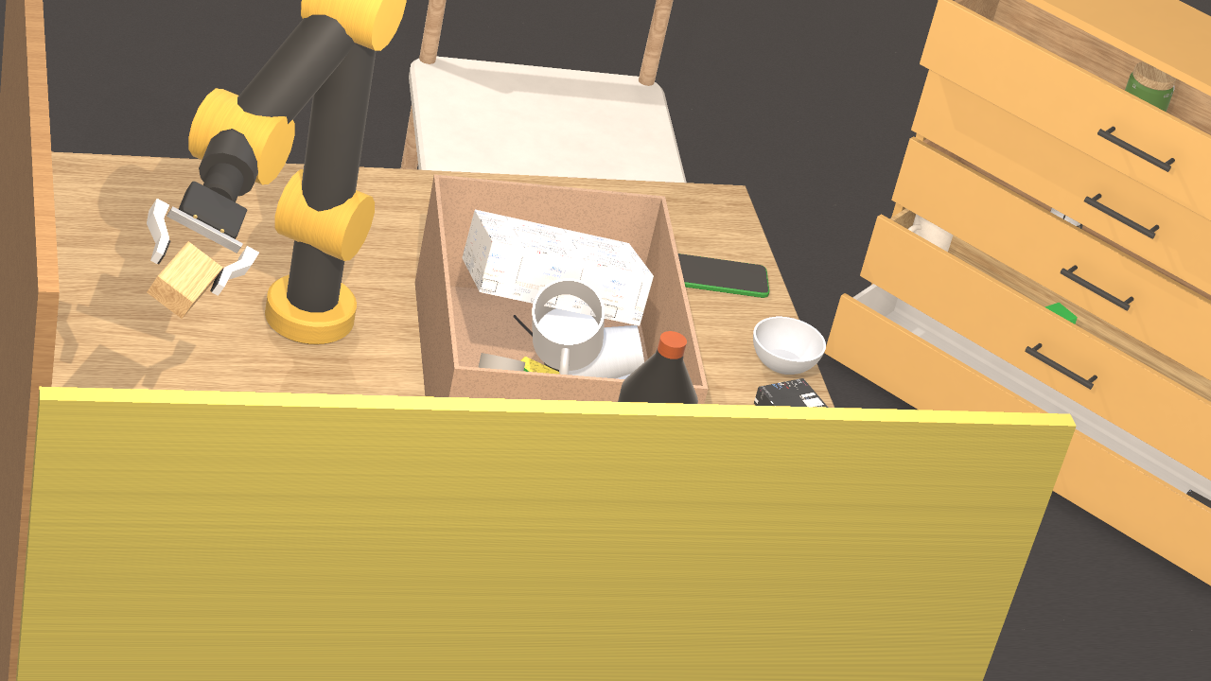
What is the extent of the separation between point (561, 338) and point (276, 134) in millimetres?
434

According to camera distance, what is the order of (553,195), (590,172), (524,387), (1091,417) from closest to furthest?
1. (524,387)
2. (553,195)
3. (590,172)
4. (1091,417)

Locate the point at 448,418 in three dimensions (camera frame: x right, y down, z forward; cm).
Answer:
(-15.2, 7.6, 264.7)

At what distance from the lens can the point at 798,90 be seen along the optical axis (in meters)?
5.671

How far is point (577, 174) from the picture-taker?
4.395 metres

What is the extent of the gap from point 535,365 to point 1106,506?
5.206 feet

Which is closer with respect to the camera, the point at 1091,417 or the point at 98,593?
the point at 98,593

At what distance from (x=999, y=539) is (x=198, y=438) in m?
0.869

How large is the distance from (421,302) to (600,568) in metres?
0.739

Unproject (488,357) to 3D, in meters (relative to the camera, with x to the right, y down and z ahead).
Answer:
(-0.139, 0.020, 3.224)

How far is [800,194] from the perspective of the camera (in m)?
5.346

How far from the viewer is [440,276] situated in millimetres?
3299

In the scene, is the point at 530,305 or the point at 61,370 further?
the point at 530,305

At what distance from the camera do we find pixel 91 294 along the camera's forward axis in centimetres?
338.5

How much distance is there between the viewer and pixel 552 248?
129.79 inches

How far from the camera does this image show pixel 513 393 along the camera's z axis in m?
3.151

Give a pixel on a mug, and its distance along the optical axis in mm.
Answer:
(566, 328), 3307 mm

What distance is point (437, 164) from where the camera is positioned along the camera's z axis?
14.247ft
